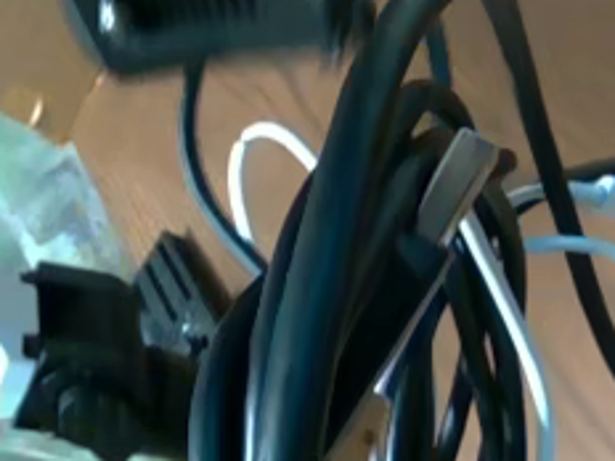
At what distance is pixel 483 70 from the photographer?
1.630 feet

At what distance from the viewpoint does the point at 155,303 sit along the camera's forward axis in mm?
646

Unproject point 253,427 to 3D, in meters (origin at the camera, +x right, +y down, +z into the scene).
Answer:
(-0.005, 0.018, 0.076)

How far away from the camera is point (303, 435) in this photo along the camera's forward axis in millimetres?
74

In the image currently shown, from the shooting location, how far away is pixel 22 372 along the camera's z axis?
1.309 feet

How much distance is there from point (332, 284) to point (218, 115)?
2.136 feet

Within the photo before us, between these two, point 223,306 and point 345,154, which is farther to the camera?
point 223,306

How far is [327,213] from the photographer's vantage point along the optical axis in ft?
0.268

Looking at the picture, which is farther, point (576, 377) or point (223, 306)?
point (223, 306)

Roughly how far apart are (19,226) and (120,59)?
88.2 centimetres

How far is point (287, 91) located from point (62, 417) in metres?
0.327

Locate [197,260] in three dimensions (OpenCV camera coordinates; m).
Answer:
(-0.085, 0.023, 0.655)

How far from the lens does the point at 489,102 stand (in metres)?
0.485

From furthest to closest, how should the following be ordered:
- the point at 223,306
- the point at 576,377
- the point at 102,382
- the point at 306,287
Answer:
the point at 223,306 > the point at 102,382 > the point at 576,377 > the point at 306,287

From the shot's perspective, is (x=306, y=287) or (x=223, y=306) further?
(x=223, y=306)

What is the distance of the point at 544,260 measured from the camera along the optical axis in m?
0.421

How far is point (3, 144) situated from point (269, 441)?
0.961 meters

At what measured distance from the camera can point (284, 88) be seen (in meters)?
0.655

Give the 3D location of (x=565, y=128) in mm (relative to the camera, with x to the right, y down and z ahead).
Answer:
(126, -50, 441)

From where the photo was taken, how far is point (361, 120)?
88 mm

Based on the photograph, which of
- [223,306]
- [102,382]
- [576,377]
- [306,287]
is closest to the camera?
[306,287]
